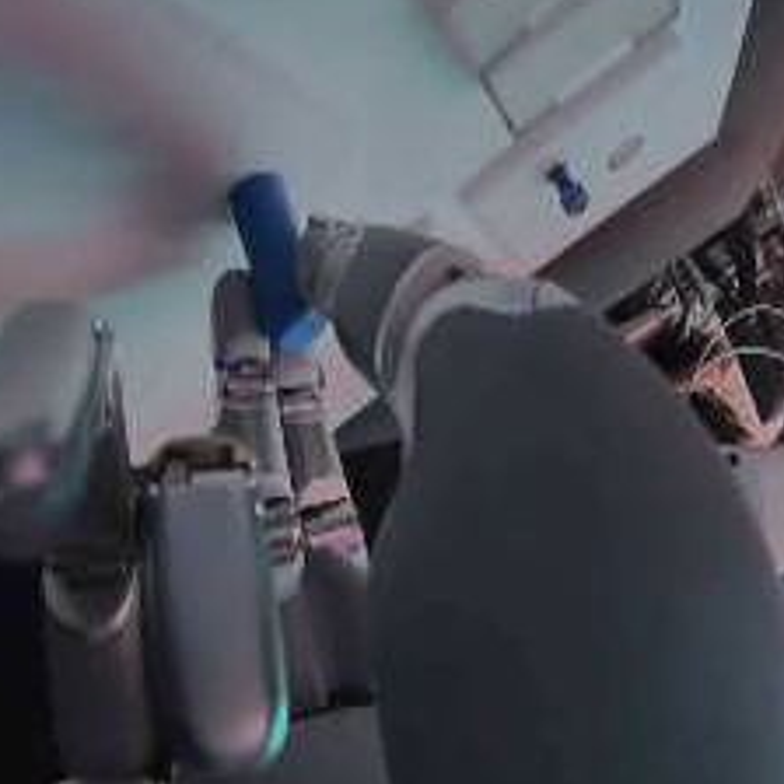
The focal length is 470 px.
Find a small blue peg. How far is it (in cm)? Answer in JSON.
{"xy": [267, 257], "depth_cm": 11.2}
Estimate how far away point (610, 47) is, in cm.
12.7
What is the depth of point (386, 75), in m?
0.12
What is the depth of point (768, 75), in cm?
22.9
